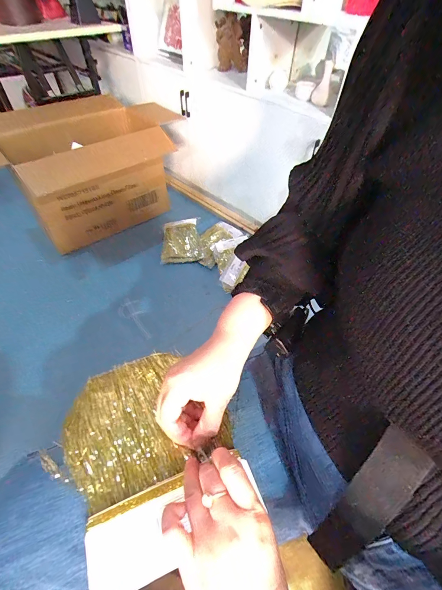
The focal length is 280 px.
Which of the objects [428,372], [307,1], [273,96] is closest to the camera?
[428,372]

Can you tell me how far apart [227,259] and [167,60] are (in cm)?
125.3

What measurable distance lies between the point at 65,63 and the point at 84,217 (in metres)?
0.672

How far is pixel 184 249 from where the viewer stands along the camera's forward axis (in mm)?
1358

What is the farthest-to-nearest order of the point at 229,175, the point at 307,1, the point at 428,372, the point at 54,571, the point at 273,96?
the point at 229,175 → the point at 273,96 → the point at 307,1 → the point at 54,571 → the point at 428,372

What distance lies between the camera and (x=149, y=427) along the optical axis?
0.316 m

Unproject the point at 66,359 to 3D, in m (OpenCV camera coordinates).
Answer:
(-0.536, 0.222, 0.982)

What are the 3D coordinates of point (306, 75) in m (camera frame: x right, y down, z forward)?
(0.418, -1.070, 1.385)

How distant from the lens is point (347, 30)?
3.504 ft

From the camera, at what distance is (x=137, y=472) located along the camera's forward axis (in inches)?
11.09

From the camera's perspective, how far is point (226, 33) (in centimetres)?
140.4

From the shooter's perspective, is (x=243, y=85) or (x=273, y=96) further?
(x=243, y=85)

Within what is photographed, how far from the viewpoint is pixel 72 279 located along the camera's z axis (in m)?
1.312

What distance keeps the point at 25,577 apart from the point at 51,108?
5.556ft

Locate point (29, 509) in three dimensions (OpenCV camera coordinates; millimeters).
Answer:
(-199, 223, 295)

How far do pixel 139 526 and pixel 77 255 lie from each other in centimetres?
141.0

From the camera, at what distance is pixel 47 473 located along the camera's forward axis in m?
0.314

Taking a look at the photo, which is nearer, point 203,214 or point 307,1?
point 307,1

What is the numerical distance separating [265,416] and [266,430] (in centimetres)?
1.5

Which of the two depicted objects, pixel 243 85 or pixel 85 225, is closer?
pixel 85 225

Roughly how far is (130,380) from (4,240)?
3.972 ft

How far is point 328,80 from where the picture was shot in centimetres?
105.3

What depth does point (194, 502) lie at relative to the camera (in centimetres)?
23.4
